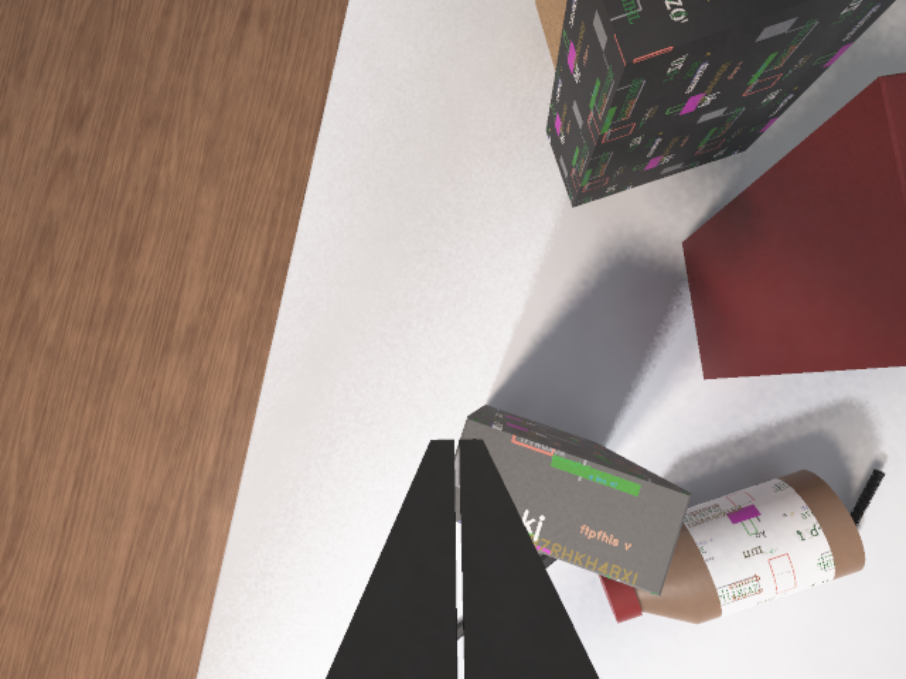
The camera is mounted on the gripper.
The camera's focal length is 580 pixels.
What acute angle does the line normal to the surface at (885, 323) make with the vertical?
90 degrees
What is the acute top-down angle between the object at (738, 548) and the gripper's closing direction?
18 degrees
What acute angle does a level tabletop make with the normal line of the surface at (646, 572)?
90 degrees
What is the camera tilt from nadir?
7 degrees
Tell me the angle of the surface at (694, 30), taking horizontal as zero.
1 degree
